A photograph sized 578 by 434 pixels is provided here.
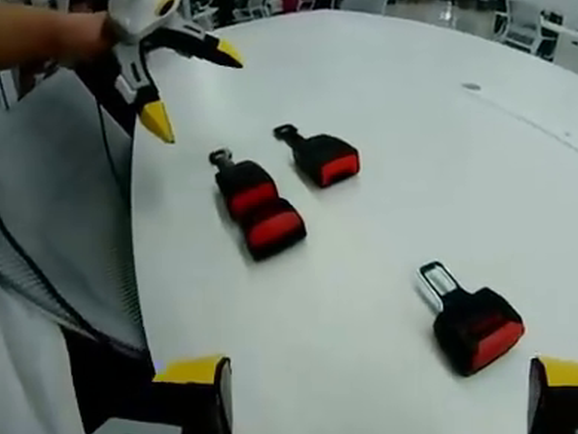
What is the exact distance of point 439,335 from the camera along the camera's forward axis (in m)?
0.18

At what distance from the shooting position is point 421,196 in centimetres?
29.7

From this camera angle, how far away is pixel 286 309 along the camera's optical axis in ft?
0.73

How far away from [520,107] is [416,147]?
291 millimetres

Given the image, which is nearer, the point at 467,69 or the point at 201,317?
the point at 201,317

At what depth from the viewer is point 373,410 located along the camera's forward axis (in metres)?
0.16

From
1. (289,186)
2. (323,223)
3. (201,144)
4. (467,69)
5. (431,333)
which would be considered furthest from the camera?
(467,69)

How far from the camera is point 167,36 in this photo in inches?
12.43

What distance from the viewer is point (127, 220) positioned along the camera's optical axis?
35.6cm

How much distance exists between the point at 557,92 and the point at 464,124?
0.39m

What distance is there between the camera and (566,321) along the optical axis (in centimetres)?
16.1

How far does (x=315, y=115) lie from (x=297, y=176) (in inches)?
6.73

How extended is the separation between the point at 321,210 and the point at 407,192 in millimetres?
92

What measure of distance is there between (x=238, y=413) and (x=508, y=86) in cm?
73.2

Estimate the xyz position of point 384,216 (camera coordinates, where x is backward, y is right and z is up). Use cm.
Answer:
(-28.4, 8.8, 0.1)

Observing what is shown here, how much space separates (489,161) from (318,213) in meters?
0.23

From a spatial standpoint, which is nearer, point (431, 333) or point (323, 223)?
point (431, 333)

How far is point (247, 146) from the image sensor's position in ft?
1.40

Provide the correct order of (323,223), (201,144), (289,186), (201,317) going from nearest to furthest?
(201,317) < (323,223) < (289,186) < (201,144)

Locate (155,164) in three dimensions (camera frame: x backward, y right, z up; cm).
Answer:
(-43.5, -20.1, 7.7)

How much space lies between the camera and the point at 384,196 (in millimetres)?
305

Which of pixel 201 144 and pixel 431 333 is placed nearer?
pixel 431 333

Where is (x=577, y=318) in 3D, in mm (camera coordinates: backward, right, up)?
(-159, 219, -80)
